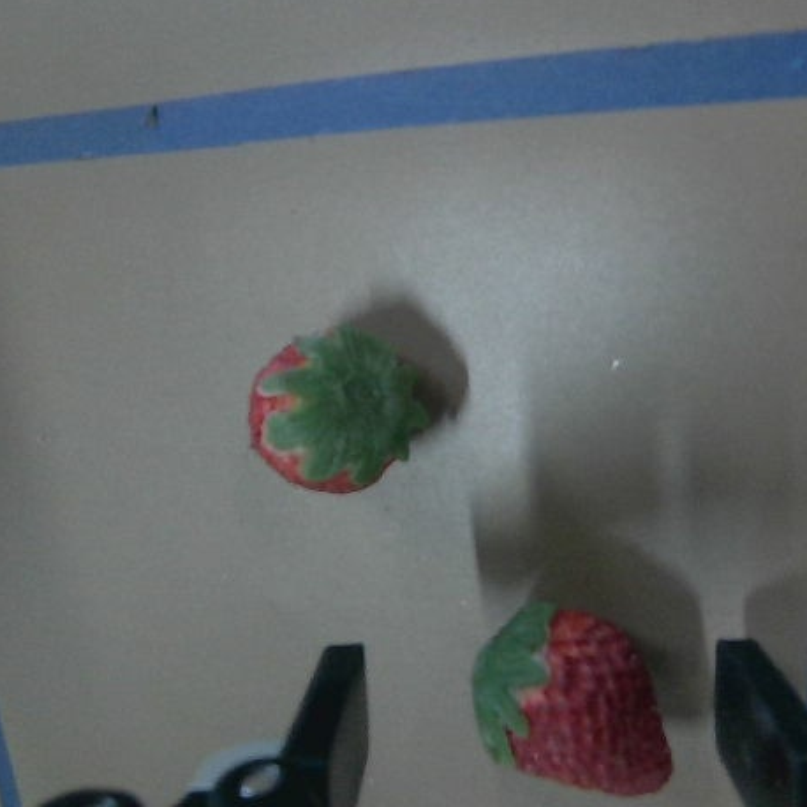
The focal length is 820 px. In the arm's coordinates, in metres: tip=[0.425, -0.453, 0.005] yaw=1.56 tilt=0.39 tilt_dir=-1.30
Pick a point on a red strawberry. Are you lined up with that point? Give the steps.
Red strawberry: pixel (566, 705)
Spot straight below the gripper: (539, 682)
Offset right in the picture ≈ 0.009 m
Offset up in the picture ≈ 0.003 m
Picture right, in the arm's axes = (cos(yaw), sin(yaw)) = (cos(1.56), sin(1.56)) = (0.011, 1.000)
Picture up, in the arm's axes = (-sin(yaw), cos(yaw)) = (-1.000, 0.011)
Move = offset right · picture right + offset up · picture up = 0.009 · (0.011, 1.000) + 0.003 · (-1.000, 0.011) = (-0.003, 0.009) m
Target = tip + move = (0.425, -0.453) + (-0.003, 0.009) = (0.422, -0.444) m
Length of the move = √((-0.003)² + 0.009²) = 0.009 m
Lined up (within 0.02 m)? 0.009 < 0.02, so yes
